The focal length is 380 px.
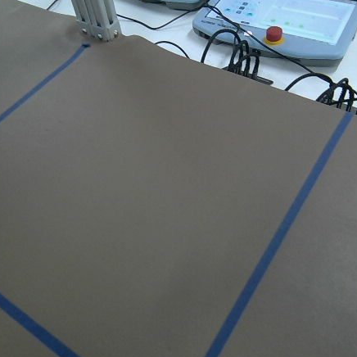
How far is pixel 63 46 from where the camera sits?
0.612 metres

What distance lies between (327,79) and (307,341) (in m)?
0.394

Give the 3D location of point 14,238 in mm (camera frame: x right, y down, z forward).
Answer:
(-175, 64, 408)

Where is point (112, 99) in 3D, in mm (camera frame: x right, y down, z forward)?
(-91, -109, 527)

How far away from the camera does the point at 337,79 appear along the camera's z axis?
65.1 centimetres

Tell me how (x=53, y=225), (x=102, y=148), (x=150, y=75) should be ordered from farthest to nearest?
(x=150, y=75)
(x=102, y=148)
(x=53, y=225)

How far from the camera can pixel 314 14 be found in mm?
728

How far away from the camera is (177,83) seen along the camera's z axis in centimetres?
53.4

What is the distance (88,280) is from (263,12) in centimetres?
63.1

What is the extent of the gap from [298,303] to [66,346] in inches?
8.27

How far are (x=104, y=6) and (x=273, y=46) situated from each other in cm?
30.3

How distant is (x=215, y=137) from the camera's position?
18.42 inches

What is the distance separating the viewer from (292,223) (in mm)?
388

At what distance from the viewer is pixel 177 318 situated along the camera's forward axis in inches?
13.49

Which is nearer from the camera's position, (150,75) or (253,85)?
(253,85)

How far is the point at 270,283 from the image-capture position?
1.160 feet

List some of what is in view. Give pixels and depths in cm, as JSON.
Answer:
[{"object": "metal post", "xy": [92, 10], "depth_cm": 57.0}]

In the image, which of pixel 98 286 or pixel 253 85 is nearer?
pixel 98 286
